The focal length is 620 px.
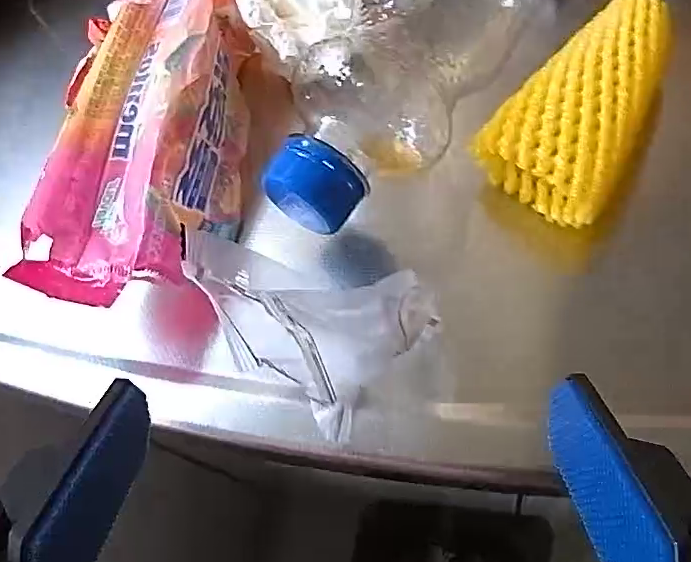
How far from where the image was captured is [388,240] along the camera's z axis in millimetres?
212

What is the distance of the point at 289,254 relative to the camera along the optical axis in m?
0.220

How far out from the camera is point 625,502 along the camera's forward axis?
0.077 metres

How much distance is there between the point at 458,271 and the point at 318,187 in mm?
54

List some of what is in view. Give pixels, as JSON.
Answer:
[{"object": "crumpled clear plastic bag", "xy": [336, 332]}, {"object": "yellow foam net", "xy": [576, 102]}]

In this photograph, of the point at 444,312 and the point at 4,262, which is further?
the point at 4,262

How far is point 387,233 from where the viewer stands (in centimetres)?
21.3

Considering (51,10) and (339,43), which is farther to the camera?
(51,10)

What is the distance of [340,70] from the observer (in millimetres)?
194

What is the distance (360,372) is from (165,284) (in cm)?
8.6

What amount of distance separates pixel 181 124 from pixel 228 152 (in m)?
0.026

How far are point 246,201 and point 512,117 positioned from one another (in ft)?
0.347

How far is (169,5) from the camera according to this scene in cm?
23.7

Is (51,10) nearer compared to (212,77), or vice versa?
(212,77)

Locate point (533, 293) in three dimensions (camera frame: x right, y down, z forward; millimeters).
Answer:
(60, 5, 190)

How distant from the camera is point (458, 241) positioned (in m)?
0.205

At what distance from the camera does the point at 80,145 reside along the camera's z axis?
212 millimetres

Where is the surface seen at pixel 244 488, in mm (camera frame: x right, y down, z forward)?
(-141, 295, 831)
